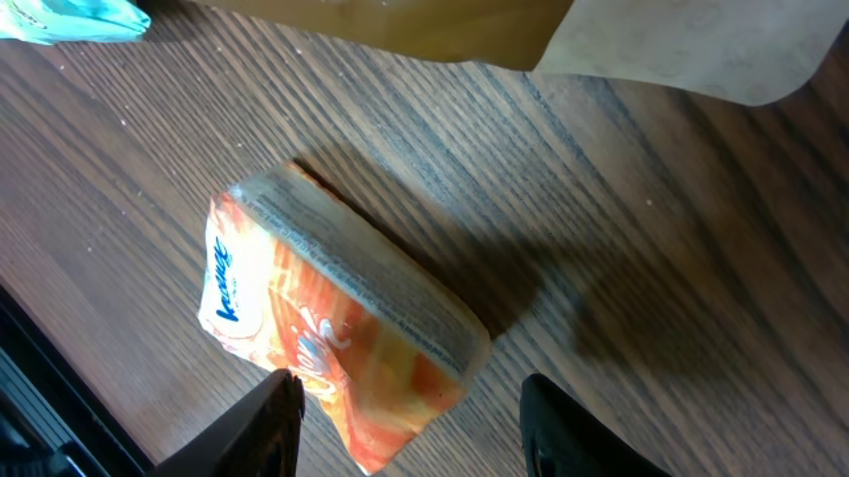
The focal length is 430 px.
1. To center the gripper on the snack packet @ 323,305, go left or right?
left
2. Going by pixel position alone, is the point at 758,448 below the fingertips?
yes
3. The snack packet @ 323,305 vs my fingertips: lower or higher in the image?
higher
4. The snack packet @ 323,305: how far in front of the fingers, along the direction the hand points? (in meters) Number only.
0.007
